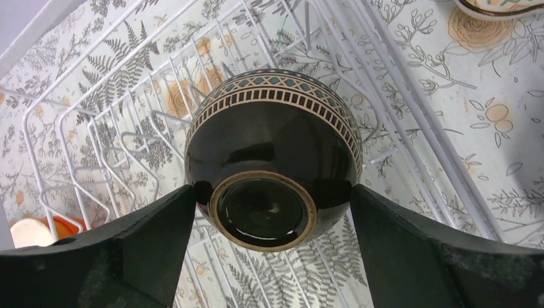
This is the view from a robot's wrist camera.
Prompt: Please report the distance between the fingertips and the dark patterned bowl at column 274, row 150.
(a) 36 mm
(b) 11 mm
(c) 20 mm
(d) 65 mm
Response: (a) 36 mm

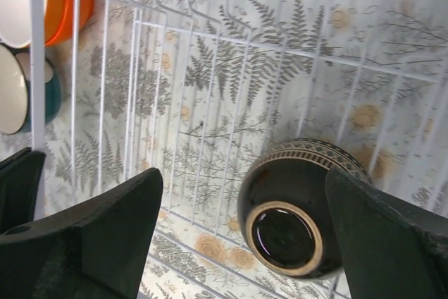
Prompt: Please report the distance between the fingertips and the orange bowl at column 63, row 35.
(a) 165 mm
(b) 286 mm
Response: (b) 286 mm

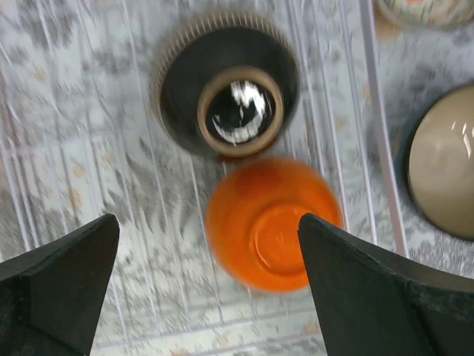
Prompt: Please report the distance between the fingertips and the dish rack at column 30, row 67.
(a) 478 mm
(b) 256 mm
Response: (b) 256 mm

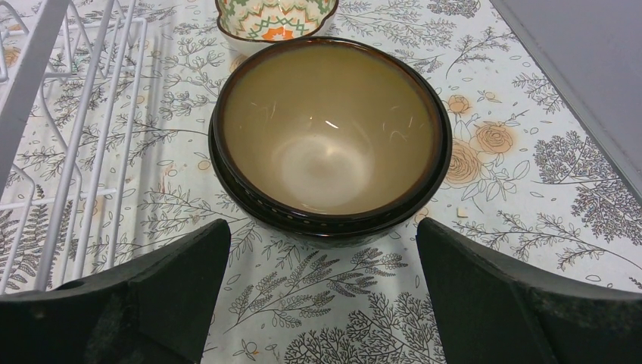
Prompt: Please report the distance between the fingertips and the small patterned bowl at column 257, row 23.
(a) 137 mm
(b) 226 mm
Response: (b) 226 mm

